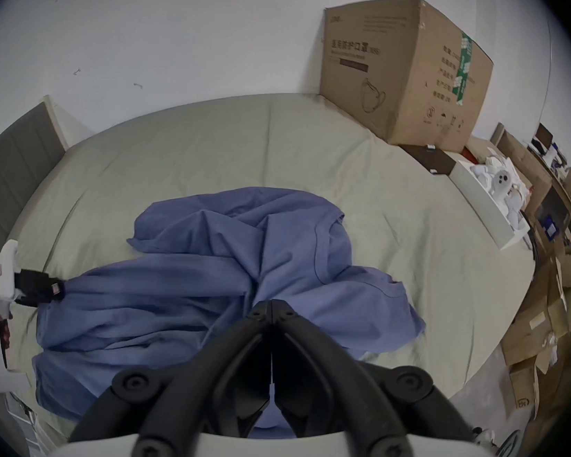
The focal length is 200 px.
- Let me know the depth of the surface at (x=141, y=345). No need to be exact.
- It's roughly 16 centimeters from the lens.
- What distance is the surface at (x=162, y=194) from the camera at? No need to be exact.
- It's roughly 33 centimeters from the lens.
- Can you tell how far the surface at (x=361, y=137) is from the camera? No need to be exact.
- It's roughly 54 centimeters from the lens.
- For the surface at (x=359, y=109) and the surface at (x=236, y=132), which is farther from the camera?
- The surface at (x=359, y=109) is further.
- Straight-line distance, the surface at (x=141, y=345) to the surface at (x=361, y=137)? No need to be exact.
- Roughly 68 centimeters in a straight line.
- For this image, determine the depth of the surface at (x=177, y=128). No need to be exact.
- Around 53 centimeters.
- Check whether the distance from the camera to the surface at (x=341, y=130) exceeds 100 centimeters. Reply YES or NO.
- NO.
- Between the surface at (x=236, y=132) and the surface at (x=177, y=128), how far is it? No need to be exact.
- My estimate is 23 centimeters.
